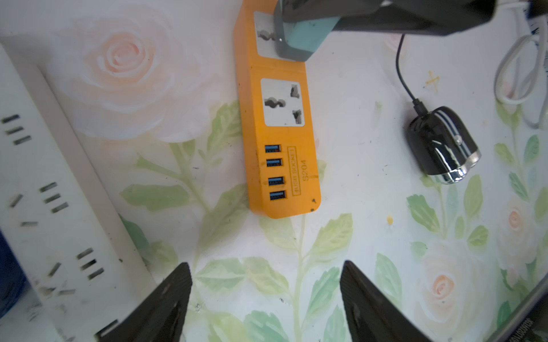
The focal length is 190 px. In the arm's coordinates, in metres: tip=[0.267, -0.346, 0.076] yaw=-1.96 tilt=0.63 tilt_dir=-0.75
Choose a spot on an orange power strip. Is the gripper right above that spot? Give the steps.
Orange power strip: at (281, 133)
Going straight down, the gripper lands at: (248, 239)
Error right in the image ~ 0.018 m
Error up in the image ~ 0.077 m
Image right, in the arm's axes = (cos(yaw), sin(yaw)) = (cos(-1.96), sin(-1.96)) = (-0.379, -0.925)
Image up, in the arm's axes = (-sin(yaw), cos(yaw)) = (0.925, -0.379)
Move = error right * image right + error up * image up = 0.018 * (-0.379, -0.925) + 0.077 * (0.925, -0.379) = (0.064, -0.046) m
Target = tip + move = (0.267, -0.346) + (0.064, -0.046) = (0.331, -0.392) m
Distance to move = sqrt(0.064**2 + (-0.046)**2) = 0.079 m
Lined up (within 0.02 m)? 0.079 >= 0.02, so no
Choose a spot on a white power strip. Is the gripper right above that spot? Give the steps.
White power strip: at (44, 207)
Going straight down, the gripper lands at: (248, 239)
Error right in the image ~ -0.118 m
Error up in the image ~ 0.030 m
Image right, in the arm's axes = (cos(yaw), sin(yaw)) = (cos(-1.96), sin(-1.96)) = (-0.379, -0.925)
Image up, in the arm's axes = (-sin(yaw), cos(yaw)) = (0.925, -0.379)
Move = error right * image right + error up * image up = -0.118 * (-0.379, -0.925) + 0.030 * (0.925, -0.379) = (0.072, 0.098) m
Target = tip + move = (0.267, -0.346) + (0.072, 0.098) = (0.339, -0.248) m
Distance to move = sqrt(0.072**2 + 0.098**2) = 0.122 m
Lined up (within 0.02 m)? 0.122 >= 0.02, so no
